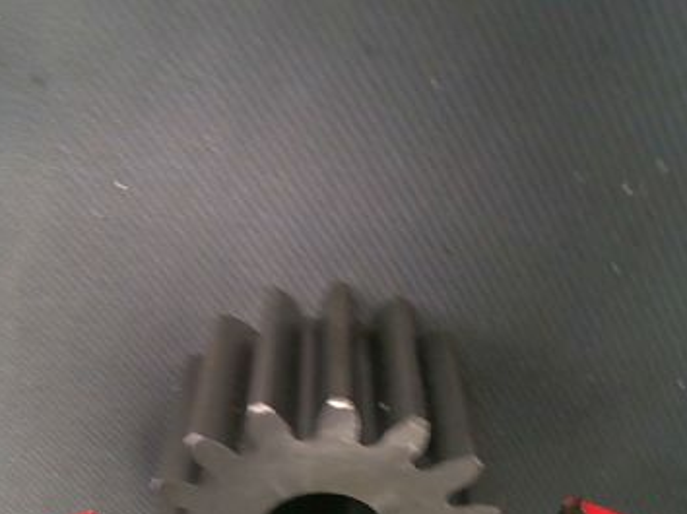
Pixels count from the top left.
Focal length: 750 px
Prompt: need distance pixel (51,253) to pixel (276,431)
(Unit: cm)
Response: 4.0 cm.

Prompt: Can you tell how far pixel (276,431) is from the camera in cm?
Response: 7.5 cm.

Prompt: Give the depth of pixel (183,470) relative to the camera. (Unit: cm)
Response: 7.9 cm.

